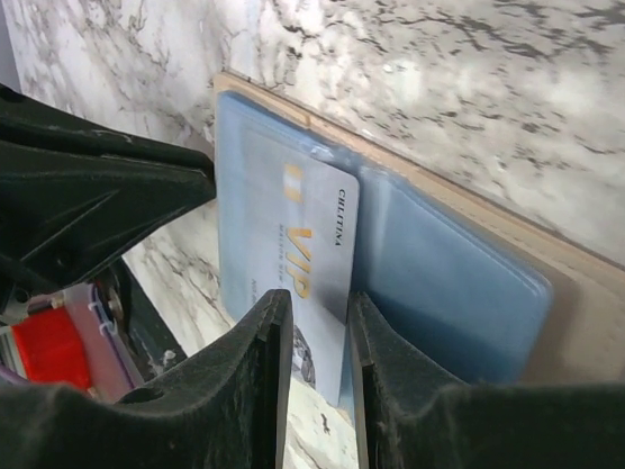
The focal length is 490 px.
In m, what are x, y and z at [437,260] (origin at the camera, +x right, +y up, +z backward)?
(0.031, -0.006, -0.117)

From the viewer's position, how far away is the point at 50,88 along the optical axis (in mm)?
463

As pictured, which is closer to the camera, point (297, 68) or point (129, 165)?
point (297, 68)

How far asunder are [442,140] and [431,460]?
3.44 inches

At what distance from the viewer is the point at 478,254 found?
0.107 m

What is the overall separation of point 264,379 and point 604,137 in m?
0.078

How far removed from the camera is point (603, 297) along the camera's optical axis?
0.298 ft

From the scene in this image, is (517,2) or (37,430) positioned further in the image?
(517,2)

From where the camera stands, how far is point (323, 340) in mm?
162

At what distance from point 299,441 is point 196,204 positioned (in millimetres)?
117

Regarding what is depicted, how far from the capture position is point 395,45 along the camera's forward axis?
117mm

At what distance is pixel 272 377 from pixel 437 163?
0.062 m

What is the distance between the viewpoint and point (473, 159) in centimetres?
10.7

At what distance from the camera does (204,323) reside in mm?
287

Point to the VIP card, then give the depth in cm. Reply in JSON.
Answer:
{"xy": [301, 242], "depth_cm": 15.7}

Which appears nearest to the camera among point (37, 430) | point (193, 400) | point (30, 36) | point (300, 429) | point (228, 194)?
point (37, 430)

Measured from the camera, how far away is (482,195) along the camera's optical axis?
108mm

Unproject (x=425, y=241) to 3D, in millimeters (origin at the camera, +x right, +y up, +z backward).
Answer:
(28, -2, -119)
